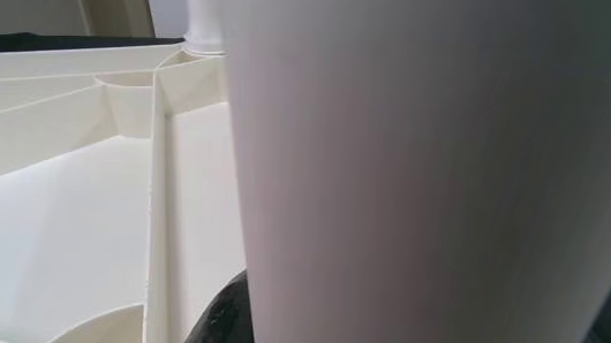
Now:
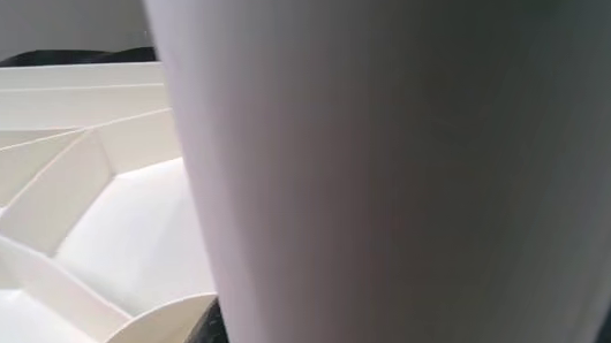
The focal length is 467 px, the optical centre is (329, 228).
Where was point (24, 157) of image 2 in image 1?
out of view
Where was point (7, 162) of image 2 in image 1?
out of view
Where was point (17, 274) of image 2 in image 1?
out of view
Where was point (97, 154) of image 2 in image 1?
out of view
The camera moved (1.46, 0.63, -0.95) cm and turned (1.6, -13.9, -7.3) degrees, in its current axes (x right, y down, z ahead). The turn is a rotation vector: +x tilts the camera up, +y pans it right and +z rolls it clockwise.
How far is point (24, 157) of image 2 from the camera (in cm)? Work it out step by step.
In image 1: out of view, so can't triangulate
Estimated depth ≈ 27.2 cm
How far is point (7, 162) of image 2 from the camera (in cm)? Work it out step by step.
In image 1: out of view, so can't triangulate
Estimated depth ≈ 27.1 cm
